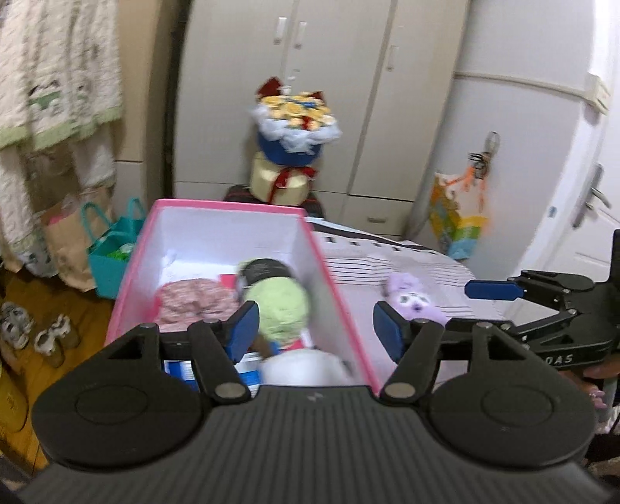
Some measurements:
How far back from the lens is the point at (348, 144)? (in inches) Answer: 42.9 inches.
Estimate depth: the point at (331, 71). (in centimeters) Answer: 91.5 centimeters.
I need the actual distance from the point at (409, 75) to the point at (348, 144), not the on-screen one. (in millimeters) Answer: 387 millimeters.
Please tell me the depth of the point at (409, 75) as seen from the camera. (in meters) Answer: 0.969 meters.
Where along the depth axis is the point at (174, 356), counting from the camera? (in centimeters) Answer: 8.6 centimeters.
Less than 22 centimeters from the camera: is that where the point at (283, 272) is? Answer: No.
